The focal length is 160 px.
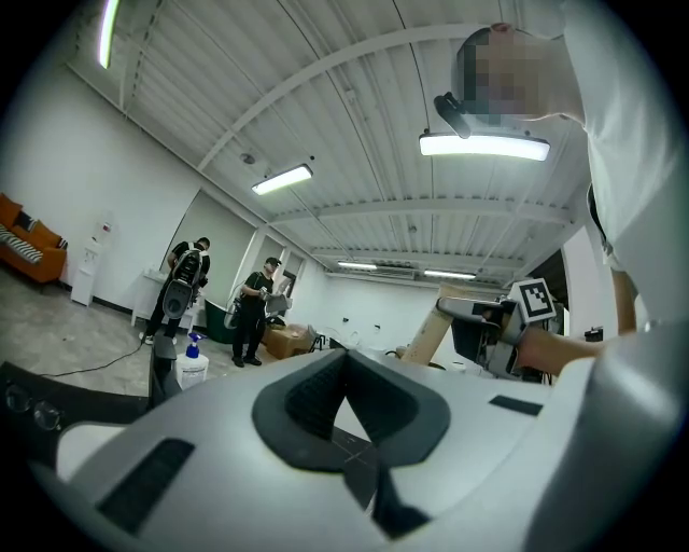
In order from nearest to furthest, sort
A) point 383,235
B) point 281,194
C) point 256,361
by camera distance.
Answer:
point 256,361 < point 281,194 < point 383,235

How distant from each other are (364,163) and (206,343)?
3675 mm

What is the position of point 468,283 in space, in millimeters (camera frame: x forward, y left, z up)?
(3845, -3430, -283)

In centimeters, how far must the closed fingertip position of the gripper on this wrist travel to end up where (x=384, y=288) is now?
474.5

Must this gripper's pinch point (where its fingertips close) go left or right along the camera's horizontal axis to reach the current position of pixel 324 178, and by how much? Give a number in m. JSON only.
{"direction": "left", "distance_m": 0.303}

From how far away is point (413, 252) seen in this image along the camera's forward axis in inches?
144.25

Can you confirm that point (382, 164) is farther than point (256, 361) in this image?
No

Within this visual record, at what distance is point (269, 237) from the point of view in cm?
405.7

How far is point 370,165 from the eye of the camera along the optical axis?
6.018 feet

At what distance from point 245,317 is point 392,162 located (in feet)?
9.350

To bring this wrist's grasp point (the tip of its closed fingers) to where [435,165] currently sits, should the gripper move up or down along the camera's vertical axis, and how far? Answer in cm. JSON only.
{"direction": "up", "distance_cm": 131.2}

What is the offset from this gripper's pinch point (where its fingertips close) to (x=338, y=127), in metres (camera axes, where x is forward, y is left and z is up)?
(1.316, 0.069, 1.633)

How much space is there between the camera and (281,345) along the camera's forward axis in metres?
2.881

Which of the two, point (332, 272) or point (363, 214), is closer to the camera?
point (363, 214)

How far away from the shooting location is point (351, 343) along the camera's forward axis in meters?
4.622

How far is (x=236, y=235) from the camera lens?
3272mm

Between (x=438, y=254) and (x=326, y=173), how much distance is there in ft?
9.461

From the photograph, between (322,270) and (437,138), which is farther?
(322,270)

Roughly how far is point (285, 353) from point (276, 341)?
0.338 metres

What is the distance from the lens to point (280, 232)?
4.035 m

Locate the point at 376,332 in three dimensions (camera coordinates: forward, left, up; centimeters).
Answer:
(445.4, -91.6, -171.5)

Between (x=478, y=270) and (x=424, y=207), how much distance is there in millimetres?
2462

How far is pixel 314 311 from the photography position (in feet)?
17.307

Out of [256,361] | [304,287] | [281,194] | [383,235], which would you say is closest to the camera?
[256,361]

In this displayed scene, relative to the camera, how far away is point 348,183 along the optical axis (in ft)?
7.360

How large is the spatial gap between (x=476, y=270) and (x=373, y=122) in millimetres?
3781

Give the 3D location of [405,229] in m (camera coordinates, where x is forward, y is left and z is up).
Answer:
(2.949, -1.167, 0.836)
